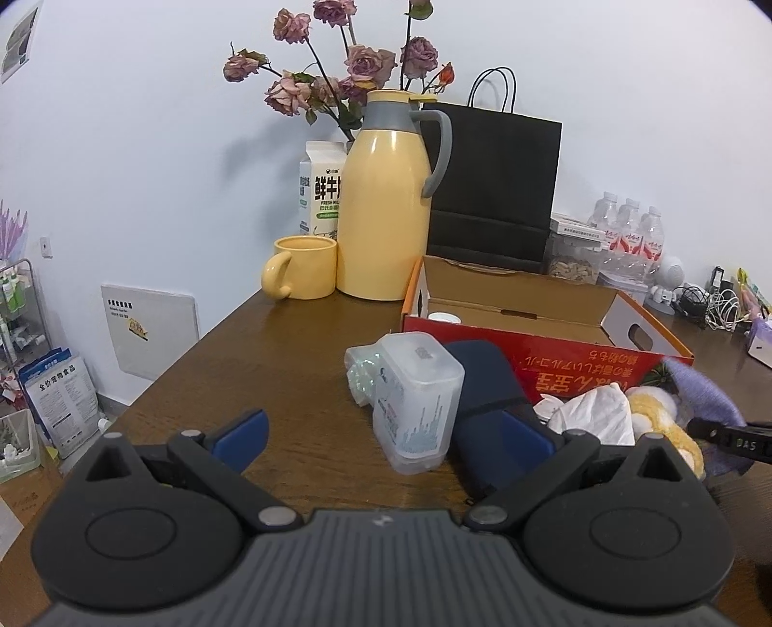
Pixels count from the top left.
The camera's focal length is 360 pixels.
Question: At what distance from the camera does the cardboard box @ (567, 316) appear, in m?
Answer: 0.520

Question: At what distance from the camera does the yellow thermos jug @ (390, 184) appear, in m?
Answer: 0.468

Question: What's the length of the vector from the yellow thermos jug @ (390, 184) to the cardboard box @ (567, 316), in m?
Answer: 0.338

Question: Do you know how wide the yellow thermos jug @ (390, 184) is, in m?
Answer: 0.133

